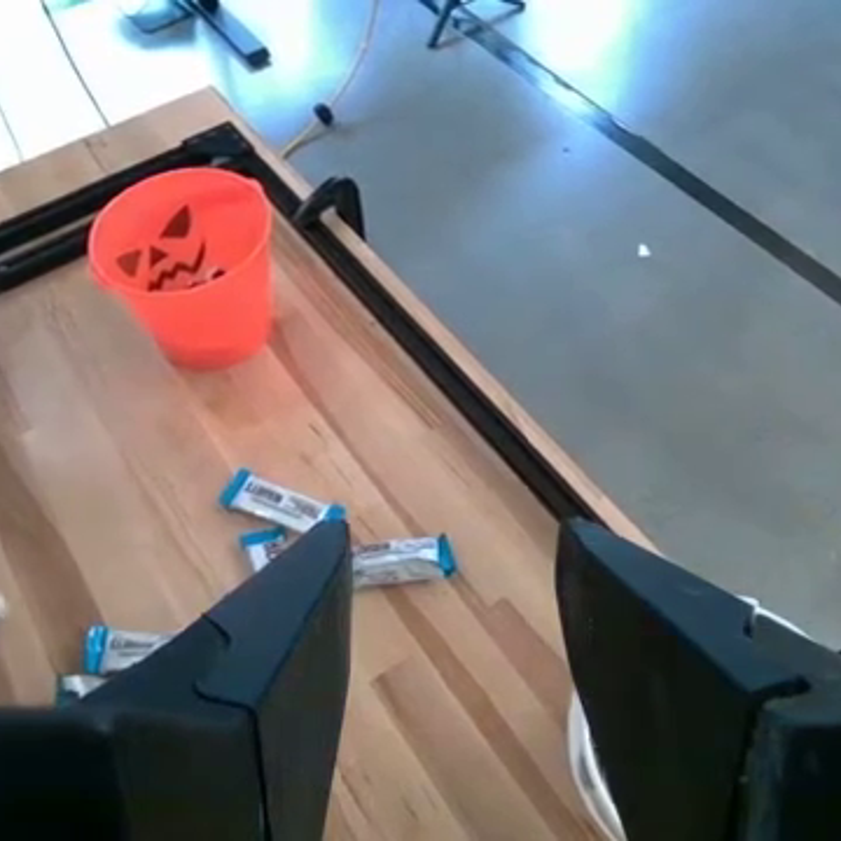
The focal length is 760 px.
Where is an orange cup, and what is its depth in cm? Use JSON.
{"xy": [178, 234], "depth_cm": 68.4}
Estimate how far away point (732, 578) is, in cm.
144.9
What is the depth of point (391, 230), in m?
2.02
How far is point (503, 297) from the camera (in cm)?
187.1
